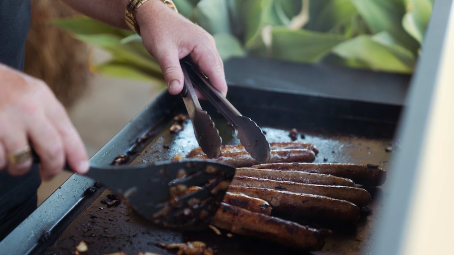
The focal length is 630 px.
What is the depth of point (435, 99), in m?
0.443
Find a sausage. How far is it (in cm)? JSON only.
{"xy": [308, 189], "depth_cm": 69.6}
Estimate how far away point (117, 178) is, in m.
0.576
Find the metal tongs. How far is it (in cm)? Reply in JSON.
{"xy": [226, 110], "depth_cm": 71.9}
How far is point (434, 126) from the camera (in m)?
0.427
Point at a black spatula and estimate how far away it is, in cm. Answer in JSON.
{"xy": [169, 189], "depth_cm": 61.3}
